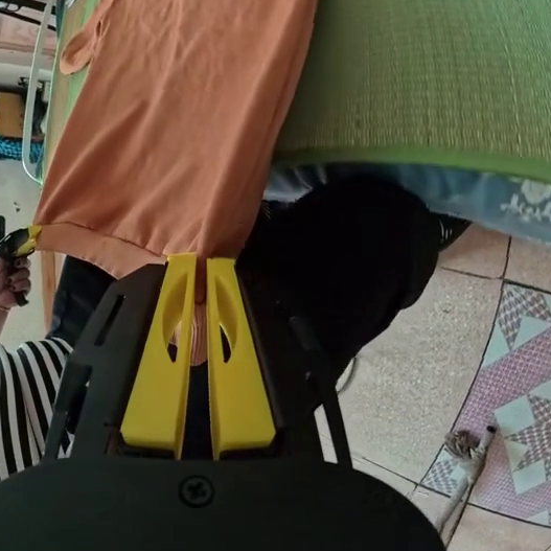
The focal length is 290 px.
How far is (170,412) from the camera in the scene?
62 millimetres

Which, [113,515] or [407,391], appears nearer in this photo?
[113,515]

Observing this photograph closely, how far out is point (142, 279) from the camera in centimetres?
9.4

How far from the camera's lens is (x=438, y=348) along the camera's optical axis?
73.5 cm

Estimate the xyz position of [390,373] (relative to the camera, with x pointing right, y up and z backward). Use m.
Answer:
(0.345, -0.280, -0.819)

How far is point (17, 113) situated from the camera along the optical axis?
145.3 cm

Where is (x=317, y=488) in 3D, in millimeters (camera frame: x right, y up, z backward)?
(11, -41, -50)

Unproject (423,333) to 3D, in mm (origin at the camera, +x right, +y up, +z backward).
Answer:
(408, -153, -756)

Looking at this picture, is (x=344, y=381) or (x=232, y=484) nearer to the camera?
(x=232, y=484)

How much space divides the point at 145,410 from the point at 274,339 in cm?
4.1

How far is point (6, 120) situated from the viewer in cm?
138.8

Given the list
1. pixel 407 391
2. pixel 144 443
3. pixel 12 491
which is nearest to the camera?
pixel 12 491

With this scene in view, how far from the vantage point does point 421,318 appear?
75.7 cm

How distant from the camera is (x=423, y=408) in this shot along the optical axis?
76.8cm

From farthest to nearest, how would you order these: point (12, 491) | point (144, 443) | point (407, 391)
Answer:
point (407, 391), point (144, 443), point (12, 491)

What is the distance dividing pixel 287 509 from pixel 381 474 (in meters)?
1.082

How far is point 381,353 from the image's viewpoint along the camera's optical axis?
2.733 ft

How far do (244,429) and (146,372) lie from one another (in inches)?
1.12

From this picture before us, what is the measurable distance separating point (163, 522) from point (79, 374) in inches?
1.73

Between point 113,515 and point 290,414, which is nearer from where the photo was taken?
point 113,515

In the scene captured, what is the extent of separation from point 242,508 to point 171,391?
3.3 centimetres

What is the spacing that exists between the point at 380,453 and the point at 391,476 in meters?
0.099

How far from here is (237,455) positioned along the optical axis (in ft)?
0.199
